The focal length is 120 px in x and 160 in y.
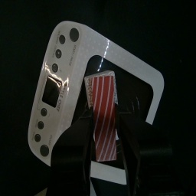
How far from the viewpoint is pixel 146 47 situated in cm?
20.7

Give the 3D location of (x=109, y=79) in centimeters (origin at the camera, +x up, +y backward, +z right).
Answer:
(1.5, -12.8, 1.3)

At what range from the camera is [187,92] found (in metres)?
0.24

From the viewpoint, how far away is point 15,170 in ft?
0.57

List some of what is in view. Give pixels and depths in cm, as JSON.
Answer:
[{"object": "white board", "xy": [57, 85], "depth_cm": 15.9}, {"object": "salmon", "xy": [103, 100], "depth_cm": 12.9}]

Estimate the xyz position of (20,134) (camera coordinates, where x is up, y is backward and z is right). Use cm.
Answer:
(-4.0, -17.1, -11.2)

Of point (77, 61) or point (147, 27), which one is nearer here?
point (77, 61)

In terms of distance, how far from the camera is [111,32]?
18.9 cm

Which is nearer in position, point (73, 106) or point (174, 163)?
point (73, 106)

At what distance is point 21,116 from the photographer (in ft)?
0.56

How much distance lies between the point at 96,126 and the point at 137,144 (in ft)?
0.20

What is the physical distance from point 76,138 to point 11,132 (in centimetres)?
13.7

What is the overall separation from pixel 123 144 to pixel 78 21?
0.14 metres

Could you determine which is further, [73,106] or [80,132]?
[73,106]

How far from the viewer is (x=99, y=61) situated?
0.543 feet

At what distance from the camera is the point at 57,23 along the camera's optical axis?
0.17 meters

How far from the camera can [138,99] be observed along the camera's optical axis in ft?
0.62

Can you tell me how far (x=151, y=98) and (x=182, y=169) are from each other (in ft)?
0.55
